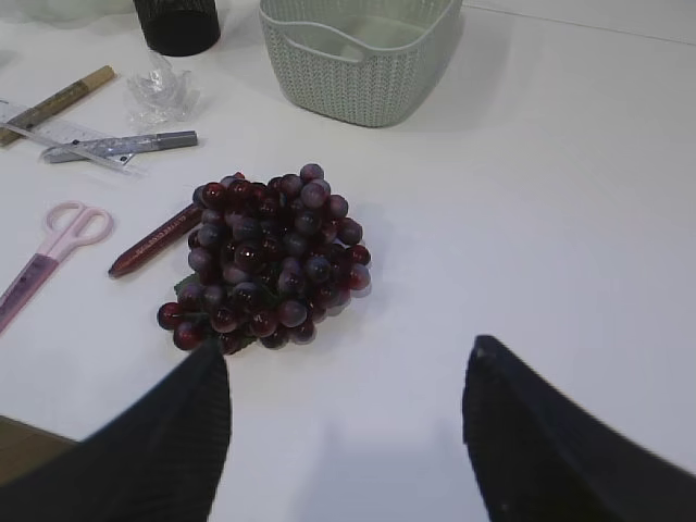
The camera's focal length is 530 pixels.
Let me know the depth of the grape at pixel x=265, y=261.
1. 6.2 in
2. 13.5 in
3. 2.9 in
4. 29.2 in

2

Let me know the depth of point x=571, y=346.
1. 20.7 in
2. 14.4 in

2

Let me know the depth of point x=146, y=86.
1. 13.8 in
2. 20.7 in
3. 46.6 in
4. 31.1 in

2

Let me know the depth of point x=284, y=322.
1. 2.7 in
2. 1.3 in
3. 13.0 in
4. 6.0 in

3

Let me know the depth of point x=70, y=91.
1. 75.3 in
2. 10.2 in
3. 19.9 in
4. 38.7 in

3

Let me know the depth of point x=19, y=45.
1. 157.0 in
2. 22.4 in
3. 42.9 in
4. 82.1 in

2

